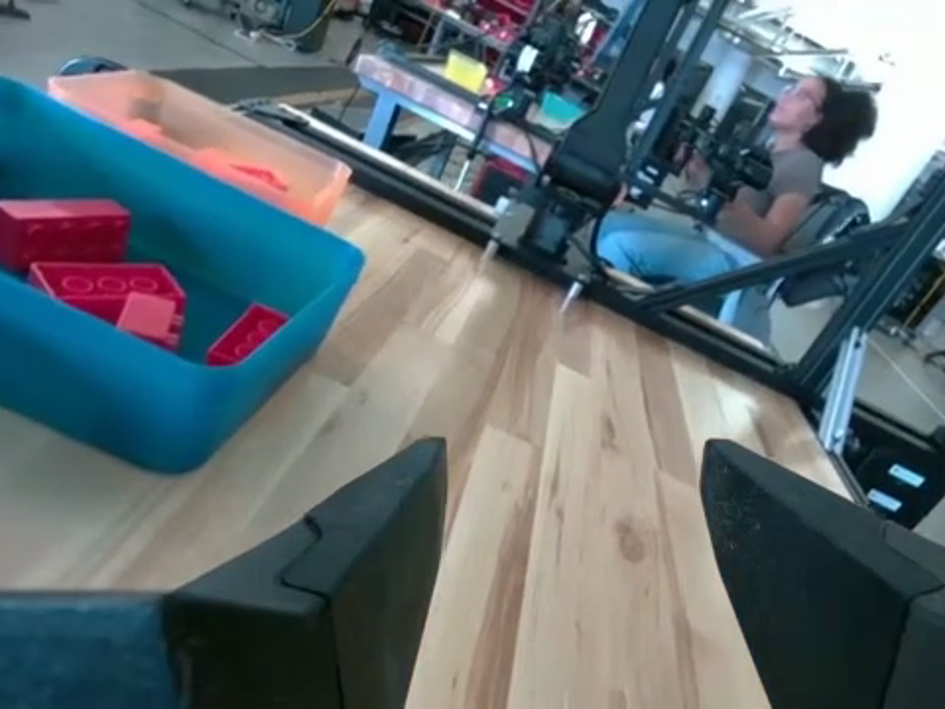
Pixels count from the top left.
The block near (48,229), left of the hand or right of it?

left

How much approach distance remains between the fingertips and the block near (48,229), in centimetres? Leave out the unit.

25.3

